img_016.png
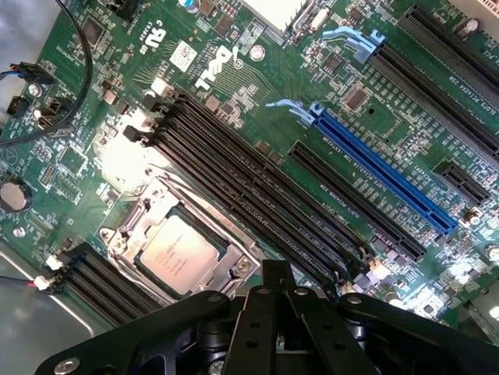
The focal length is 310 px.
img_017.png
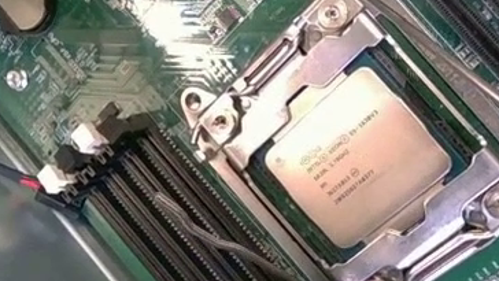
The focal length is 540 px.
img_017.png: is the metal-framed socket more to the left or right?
Right.
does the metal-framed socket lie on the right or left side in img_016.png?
Left.
